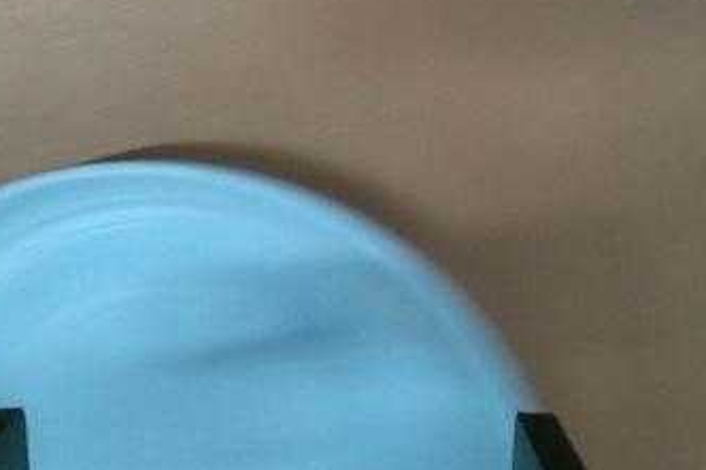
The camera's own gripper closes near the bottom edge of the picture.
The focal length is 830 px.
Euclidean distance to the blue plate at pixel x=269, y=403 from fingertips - 2.7 inches
